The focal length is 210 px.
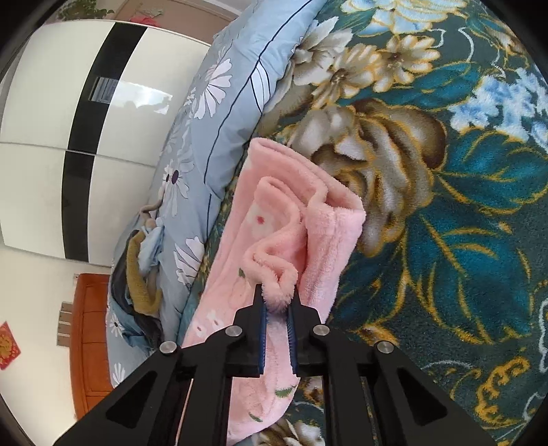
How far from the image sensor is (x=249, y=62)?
211mm

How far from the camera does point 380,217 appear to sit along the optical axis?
12.3 cm

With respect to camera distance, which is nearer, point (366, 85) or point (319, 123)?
point (366, 85)

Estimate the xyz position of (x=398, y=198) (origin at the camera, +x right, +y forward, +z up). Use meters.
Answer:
(0.078, 0.113, 0.023)

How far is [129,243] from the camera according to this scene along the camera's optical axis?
20.86 inches

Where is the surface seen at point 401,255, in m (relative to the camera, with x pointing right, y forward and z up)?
(0.076, 0.108, -0.012)

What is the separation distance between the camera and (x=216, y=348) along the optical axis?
0.219ft

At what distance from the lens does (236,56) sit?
222 millimetres

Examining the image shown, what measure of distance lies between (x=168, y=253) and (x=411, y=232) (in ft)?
1.396

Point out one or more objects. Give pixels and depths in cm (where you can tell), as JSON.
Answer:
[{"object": "pink fleece pants", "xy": [298, 219], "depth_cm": 13.6}, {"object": "glossy white wardrobe", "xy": [45, 113]}]

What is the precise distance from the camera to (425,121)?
9.7 cm

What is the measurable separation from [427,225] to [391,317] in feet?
0.190

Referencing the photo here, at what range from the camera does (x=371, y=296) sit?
0.391ft

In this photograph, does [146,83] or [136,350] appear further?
[146,83]

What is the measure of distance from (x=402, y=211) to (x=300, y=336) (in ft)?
0.308

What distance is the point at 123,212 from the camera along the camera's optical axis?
1.369 meters

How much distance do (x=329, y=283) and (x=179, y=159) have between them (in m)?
0.375

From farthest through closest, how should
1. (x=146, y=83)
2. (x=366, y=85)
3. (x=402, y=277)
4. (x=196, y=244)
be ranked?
1. (x=146, y=83)
2. (x=196, y=244)
3. (x=366, y=85)
4. (x=402, y=277)
